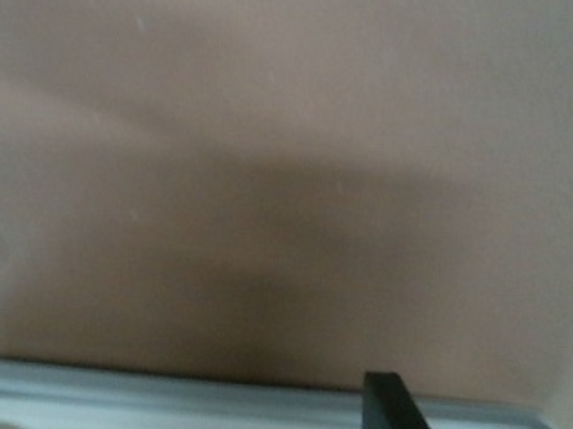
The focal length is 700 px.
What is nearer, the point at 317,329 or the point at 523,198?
the point at 523,198

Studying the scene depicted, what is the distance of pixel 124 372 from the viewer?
0.334m

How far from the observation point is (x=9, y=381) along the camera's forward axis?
0.317 metres

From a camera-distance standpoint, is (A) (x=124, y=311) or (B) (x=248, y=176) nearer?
(B) (x=248, y=176)

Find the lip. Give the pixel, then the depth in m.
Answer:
(248,402), 0.328 m

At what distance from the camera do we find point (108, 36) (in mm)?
228

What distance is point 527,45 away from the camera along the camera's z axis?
23.1 centimetres

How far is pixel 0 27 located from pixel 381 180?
0.484 ft

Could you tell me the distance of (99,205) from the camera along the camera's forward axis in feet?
0.894

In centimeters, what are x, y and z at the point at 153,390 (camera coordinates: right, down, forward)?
(-6.2, 8.1, 32.5)

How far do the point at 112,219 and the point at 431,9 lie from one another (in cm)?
14.5

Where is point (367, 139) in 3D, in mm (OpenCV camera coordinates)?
(28, -27, 253)

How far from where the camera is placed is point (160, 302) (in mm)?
305

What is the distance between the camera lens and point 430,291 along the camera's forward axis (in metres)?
0.299

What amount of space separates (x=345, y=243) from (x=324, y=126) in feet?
0.179

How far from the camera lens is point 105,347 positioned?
324mm

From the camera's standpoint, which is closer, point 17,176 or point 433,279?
point 17,176

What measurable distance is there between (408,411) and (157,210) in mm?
161
